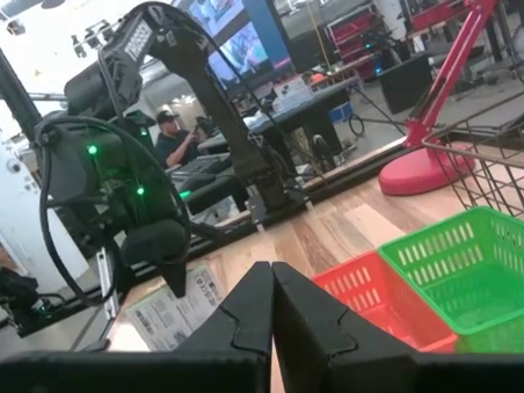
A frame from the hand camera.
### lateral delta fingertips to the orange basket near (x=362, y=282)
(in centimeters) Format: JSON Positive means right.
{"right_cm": 11.7}

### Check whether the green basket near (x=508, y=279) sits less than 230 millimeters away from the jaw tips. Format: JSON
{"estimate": false}

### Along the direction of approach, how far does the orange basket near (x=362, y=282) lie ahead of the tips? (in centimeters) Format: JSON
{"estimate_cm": 23.6}

